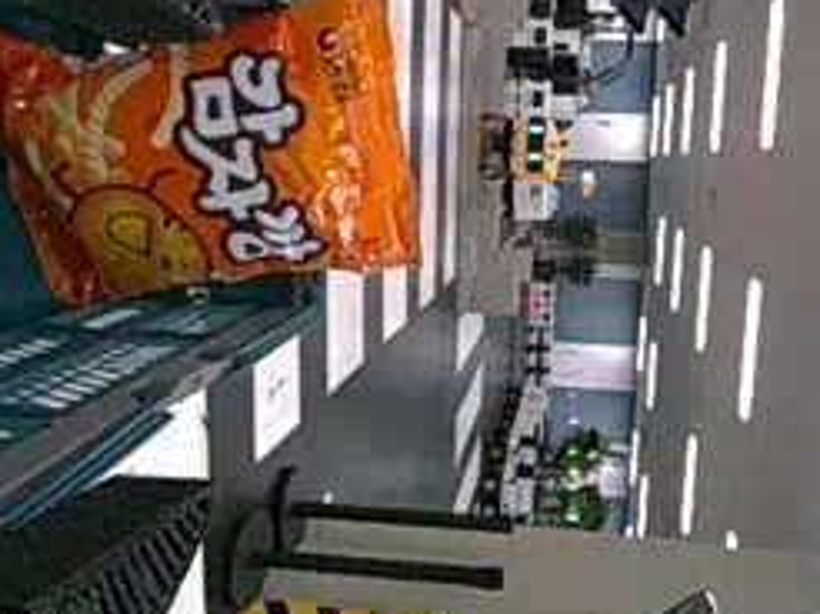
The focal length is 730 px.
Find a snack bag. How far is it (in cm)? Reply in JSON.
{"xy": [208, 165], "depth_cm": 38.7}
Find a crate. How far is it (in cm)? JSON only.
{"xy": [35, 388], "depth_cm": 31.0}
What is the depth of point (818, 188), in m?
4.825
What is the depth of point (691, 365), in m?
8.849
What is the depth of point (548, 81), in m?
8.983
